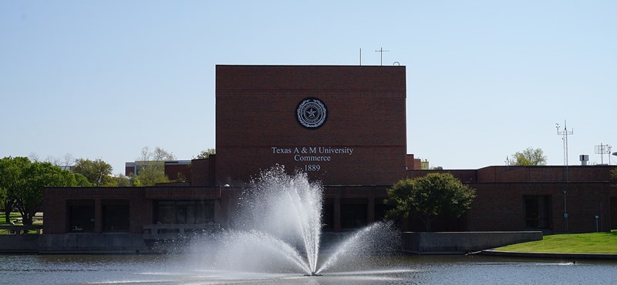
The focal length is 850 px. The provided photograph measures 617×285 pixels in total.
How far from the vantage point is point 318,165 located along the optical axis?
7312 centimetres

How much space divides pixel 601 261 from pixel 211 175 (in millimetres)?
38400

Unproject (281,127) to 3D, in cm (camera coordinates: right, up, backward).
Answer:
(-236, 130, -7312)

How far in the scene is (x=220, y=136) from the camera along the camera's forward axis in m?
73.0

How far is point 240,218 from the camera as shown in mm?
65875

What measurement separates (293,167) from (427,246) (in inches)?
697

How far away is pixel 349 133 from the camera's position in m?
73.4

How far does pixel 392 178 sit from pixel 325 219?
810 cm

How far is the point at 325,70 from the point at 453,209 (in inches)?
735

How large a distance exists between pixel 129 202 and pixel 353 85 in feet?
70.2

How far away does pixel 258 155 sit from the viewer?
73.0 metres

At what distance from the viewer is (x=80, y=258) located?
58.0 m

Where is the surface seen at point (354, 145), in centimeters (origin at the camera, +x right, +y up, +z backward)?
(397, -23, -7344)

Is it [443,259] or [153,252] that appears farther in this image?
[153,252]

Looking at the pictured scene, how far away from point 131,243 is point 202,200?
22.1 ft

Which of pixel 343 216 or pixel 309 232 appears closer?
pixel 309 232

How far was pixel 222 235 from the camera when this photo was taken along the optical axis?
63.8m

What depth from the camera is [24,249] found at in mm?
65062

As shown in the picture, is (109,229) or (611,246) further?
(109,229)

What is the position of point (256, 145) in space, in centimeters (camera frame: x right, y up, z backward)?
(-448, -30, -7300)

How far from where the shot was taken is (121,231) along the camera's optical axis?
68000mm
